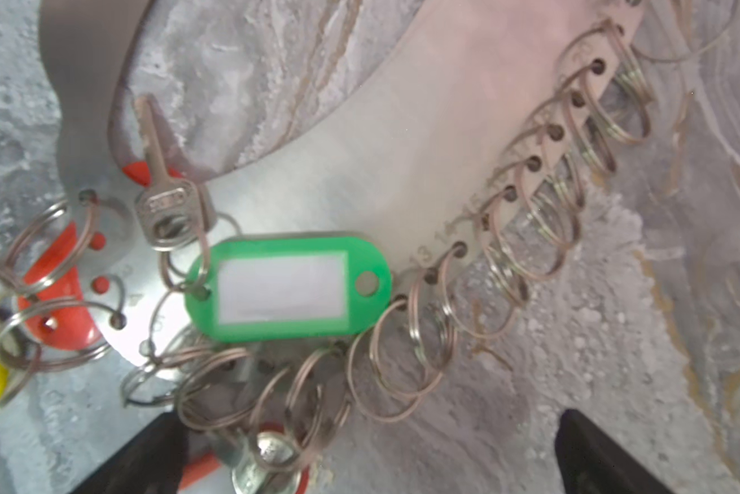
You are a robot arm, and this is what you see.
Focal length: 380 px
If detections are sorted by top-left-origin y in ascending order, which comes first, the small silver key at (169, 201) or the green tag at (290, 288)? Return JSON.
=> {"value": "the small silver key"}
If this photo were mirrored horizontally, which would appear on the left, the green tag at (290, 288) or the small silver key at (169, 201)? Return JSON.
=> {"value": "the green tag"}
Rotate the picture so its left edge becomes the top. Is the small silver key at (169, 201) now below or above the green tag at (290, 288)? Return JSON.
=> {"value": "above"}
